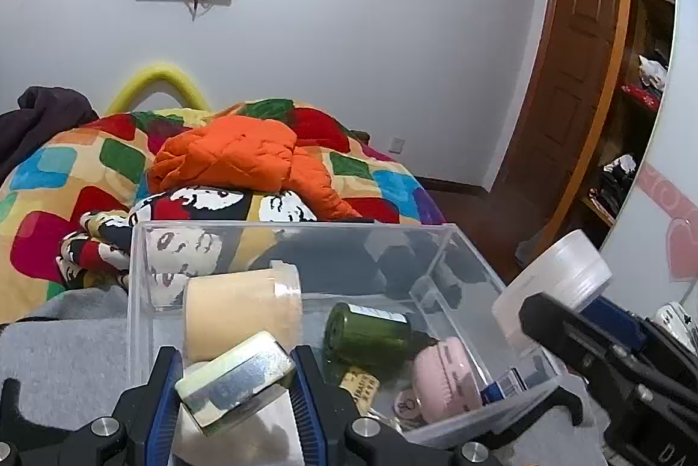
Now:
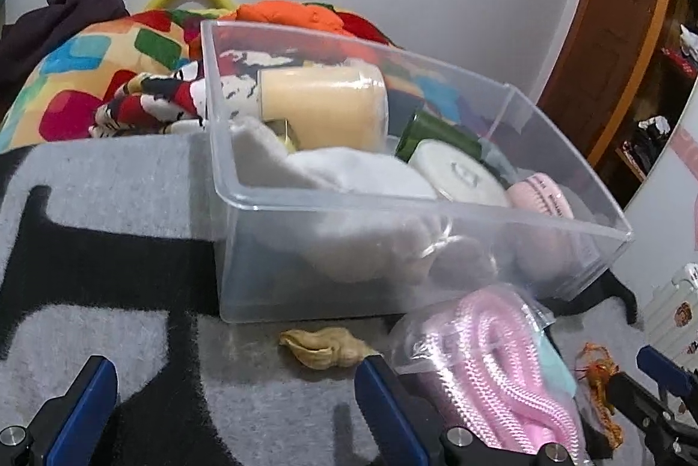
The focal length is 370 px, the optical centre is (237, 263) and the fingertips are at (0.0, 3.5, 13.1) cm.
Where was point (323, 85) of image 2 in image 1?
[242, 297]
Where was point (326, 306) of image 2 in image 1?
out of view
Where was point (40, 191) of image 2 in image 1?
[11, 385]
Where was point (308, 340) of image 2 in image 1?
out of view
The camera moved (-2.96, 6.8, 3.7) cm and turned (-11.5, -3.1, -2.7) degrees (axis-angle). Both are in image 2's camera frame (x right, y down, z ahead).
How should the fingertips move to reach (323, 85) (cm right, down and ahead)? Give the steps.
Same point in image 1: (242, 297)
Lens distortion: too large to triangulate
Depth ≈ 16.7 cm
Right of the camera ≈ 4.3 cm
Down from the camera ≈ -8.9 cm
Offset = (right, down, depth) - fingertips = (4.3, -8.9, 16.7) - (0.0, 3.5, 13.1) = (4.3, -12.4, 3.6) cm
Between the fingers? no
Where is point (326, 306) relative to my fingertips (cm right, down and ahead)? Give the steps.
Same point in image 1: out of view, so can't triangulate
Depth ≈ 14.3 cm
Right of the camera = (x - centre x) · depth / focal length = (326 - 237) · 14.3 / 370 = 3.4 cm
Down from the camera = (y - centre y) · depth / focal length = (306 - 263) · 14.3 / 370 = 1.7 cm
Offset = (right, down, depth) - fingertips = (3.4, 1.7, 14.3) - (0.0, 3.5, 13.1) = (3.4, -1.8, 1.2) cm
Between the fingers? no
